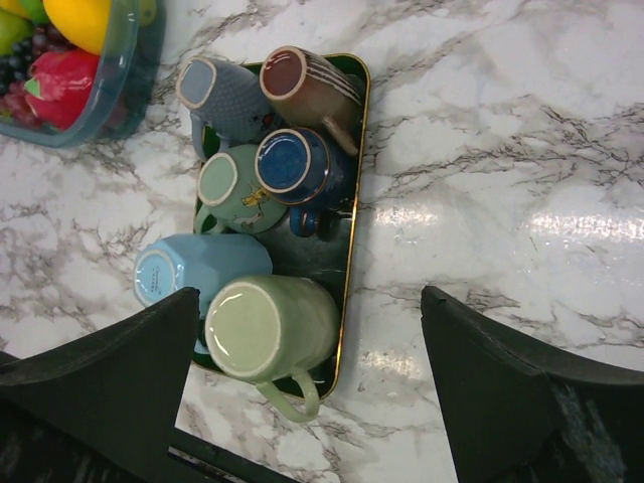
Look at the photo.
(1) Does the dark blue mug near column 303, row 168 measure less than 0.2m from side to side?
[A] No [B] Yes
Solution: B
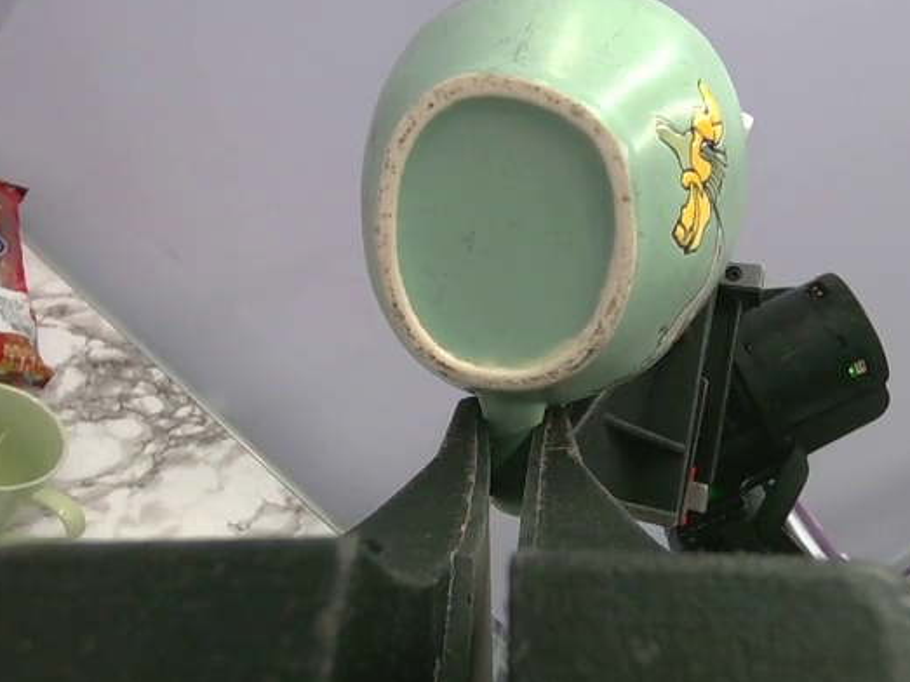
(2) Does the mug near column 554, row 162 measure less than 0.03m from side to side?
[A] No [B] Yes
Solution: A
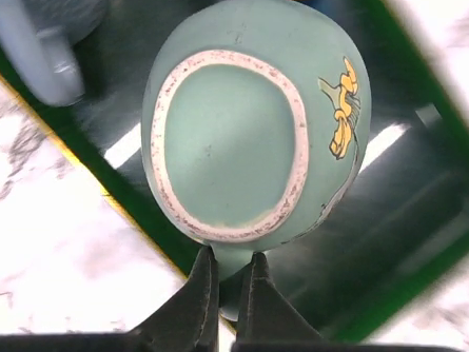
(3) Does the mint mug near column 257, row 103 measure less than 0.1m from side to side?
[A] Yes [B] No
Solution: A
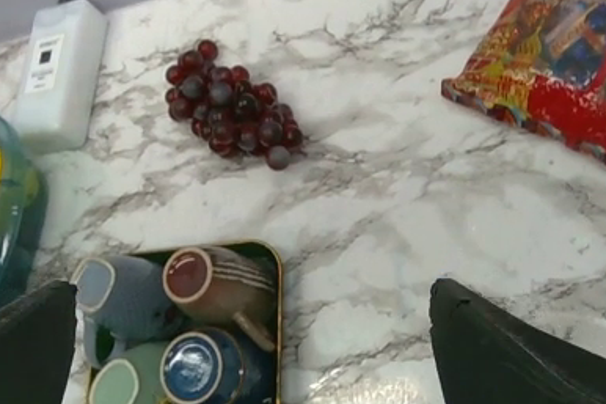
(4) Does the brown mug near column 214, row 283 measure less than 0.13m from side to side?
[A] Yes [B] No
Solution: A
